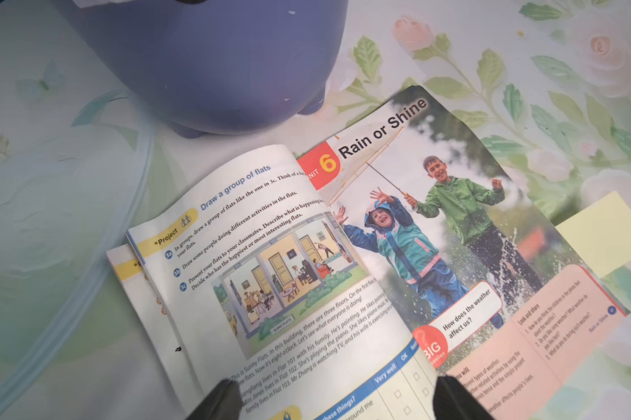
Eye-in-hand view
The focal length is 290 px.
Question: Does a 30 cm forward stroke of the gripper carry the fingertips past the book at (350,271)? Reply YES or NO.
Answer: YES.

Question: Horizontally in the image, which side of the pale yellow sticky note at (604,232) is the gripper on?
Answer: Left.

Question: To get to the book at (350,271) in this view, which way must the pale yellow sticky note at (604,232) slide, left or right?
Answer: Left.

